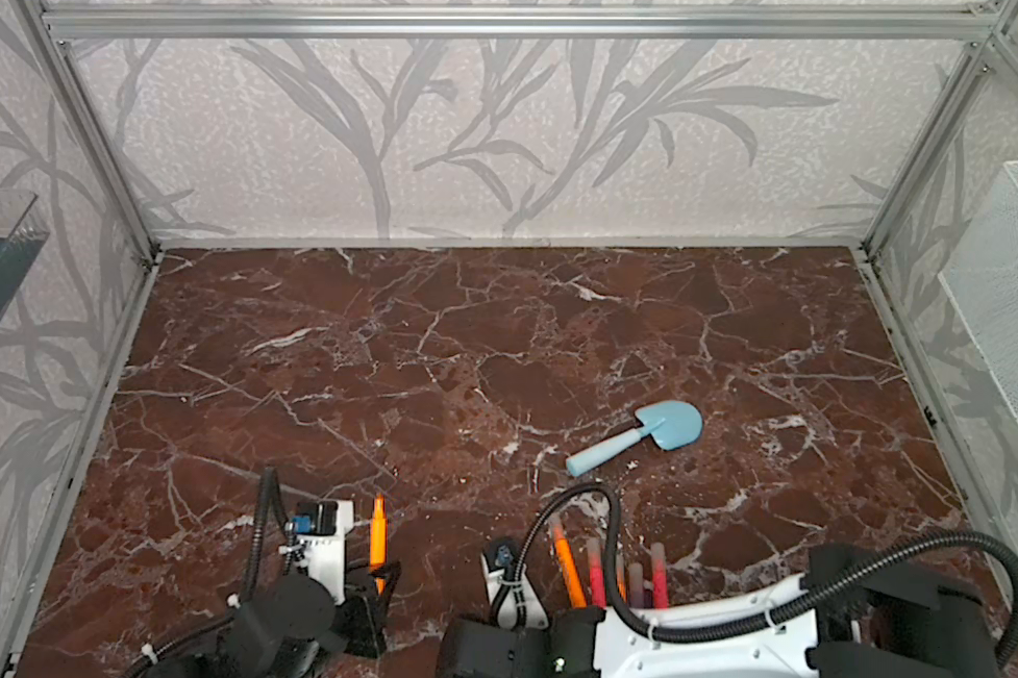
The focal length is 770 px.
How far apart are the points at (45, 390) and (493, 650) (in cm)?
71.7
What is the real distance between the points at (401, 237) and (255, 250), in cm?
23.6
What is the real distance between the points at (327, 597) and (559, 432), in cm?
47.0
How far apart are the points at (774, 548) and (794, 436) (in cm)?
16.5
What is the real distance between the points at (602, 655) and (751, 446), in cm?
51.0
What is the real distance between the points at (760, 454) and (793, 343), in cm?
20.2
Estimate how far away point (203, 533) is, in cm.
93.0
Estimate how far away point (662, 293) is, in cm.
117.9
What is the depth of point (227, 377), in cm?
107.8
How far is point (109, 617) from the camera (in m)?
0.87
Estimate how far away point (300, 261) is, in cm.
122.3
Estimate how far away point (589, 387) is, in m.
1.07
